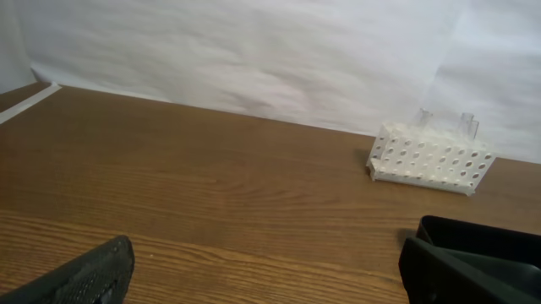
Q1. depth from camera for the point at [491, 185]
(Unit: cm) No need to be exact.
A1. 51cm

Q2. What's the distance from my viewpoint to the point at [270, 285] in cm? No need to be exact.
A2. 27cm

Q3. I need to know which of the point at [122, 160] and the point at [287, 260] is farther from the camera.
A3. the point at [122, 160]

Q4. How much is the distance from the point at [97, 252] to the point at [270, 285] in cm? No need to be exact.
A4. 23cm

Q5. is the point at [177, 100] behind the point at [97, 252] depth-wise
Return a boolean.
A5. true

